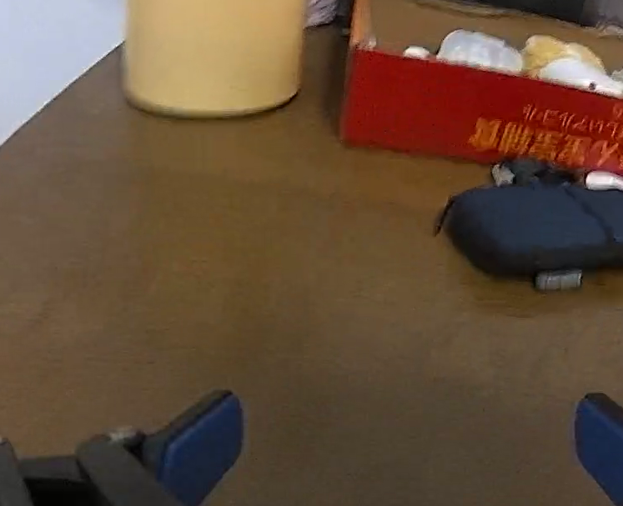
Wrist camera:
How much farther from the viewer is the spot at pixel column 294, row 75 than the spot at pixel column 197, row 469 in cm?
34.4 centimetres
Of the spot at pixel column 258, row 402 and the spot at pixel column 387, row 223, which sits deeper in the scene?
the spot at pixel column 387, row 223
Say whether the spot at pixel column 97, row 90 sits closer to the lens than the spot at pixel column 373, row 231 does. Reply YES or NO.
NO
